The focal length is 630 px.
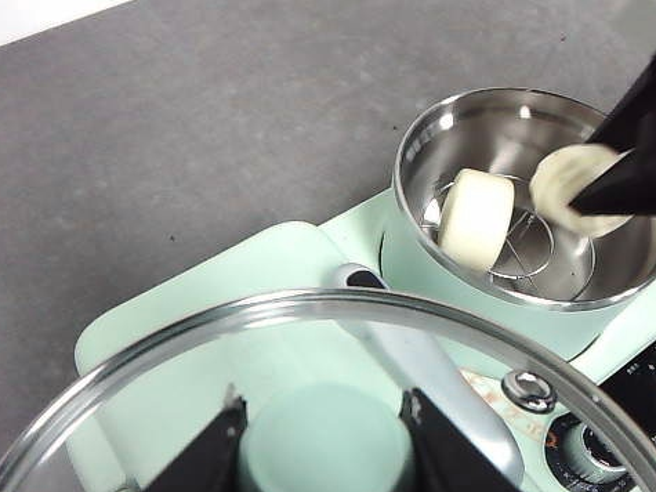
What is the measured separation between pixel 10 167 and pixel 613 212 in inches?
18.08

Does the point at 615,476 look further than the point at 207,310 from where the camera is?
Yes

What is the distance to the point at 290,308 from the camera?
173 millimetres

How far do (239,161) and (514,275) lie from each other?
25.7 centimetres

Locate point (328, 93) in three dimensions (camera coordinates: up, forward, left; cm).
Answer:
(14.4, 59.6, 0.0)

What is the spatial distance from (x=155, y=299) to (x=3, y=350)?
14.9 centimetres

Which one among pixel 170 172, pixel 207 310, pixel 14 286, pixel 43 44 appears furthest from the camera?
pixel 43 44

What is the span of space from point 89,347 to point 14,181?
241mm

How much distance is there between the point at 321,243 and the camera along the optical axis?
38.6 cm

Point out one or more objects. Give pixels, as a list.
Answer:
- glass lid (136, 389)

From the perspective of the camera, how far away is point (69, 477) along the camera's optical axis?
1.251 ft

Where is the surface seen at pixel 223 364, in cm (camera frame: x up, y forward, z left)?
(-6.4, 33.7, 5.7)

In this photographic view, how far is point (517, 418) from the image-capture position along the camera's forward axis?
362 millimetres

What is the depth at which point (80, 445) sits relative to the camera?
0.318 m

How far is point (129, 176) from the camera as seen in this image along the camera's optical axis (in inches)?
20.73

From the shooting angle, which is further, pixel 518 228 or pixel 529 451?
pixel 518 228

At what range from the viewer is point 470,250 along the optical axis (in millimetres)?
359

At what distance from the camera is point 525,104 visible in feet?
1.268
